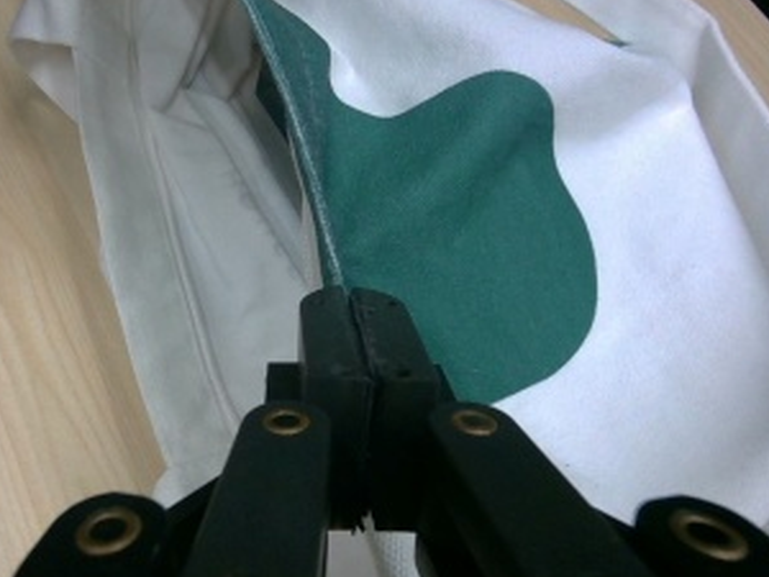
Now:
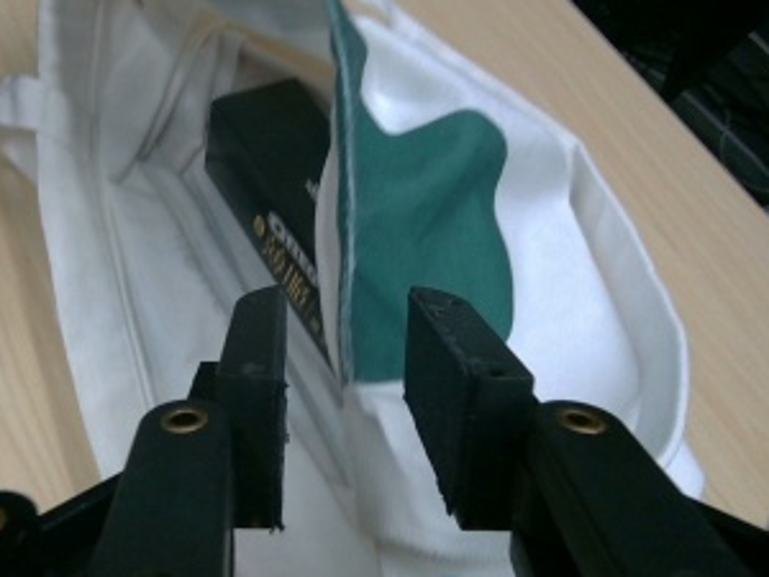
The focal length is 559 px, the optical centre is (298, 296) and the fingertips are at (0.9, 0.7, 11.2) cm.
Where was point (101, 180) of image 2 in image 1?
[143, 109]
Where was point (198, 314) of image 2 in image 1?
[257, 257]
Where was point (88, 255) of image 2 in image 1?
[134, 193]
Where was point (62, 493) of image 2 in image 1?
[118, 459]
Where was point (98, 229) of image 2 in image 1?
[143, 164]
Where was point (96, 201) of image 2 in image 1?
[139, 132]
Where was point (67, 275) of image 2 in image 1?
[112, 217]
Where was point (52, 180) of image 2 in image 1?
[91, 109]
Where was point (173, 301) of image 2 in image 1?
[228, 244]
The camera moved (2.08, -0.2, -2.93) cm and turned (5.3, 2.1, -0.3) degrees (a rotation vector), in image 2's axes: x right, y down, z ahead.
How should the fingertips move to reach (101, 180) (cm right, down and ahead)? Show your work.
In image 1: (143, 109)
Lens distortion: small
Corrected for the turn = (143, 109) rotated by (-5.3, -2.1, 0.3) degrees = (126, 162)
Disparity in x = 126 - 101 = 25 px
Pixels from centre = 126 - 298 = -172 px
Depth = (focal length * move right - pixels from centre * move ahead) / disparity = (559 * 2.08 - (-172) * (-2.93)) / 25 = (1162.72 - 503.96) / 25 = 658.76 / 25 = 26.4 cm
Right of the camera = (x - centre x) * depth / focal length = (101 - 298) * 26.4 / 559 = -9.3 cm
Down from the camera = (y - centre y) * depth / focal length = (180 - 296) * 26.4 / 559 = -5.5 cm
From the fingertips = (right, down, depth) - fingertips = (-9.3, -5.5, 26.4) - (0.9, 0.7, 11.2) = (-10.2, -6.2, 15.2) cm
Between the fingers? no
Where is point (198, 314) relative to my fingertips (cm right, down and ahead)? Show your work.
In image 1: (257, 257)
Lens distortion: small
Corrected for the turn = (257, 257) rotated by (-5.3, -2.1, 0.3) degrees = (237, 308)
Disparity in x = 237 - 198 = 39 px
Pixels from centre = 237 - 298 = -61 px
Depth = (focal length * move right - pixels from centre * move ahead) / disparity = (559 * 2.08 - (-61) * (-2.93)) / 39 = (1162.72 - 178.73) / 39 = 983.99 / 39 = 25.2 cm
Right of the camera = (x - centre x) * depth / focal length = (198 - 298) * 25.2 / 559 = -4.5 cm
Down from the camera = (y - centre y) * depth / focal length = (314 - 296) * 25.2 / 559 = 0.8 cm
From the fingertips = (right, down, depth) - fingertips = (-4.5, 0.8, 25.2) - (0.9, 0.7, 11.2) = (-5.4, 0.1, 14.0) cm
Between the fingers? no
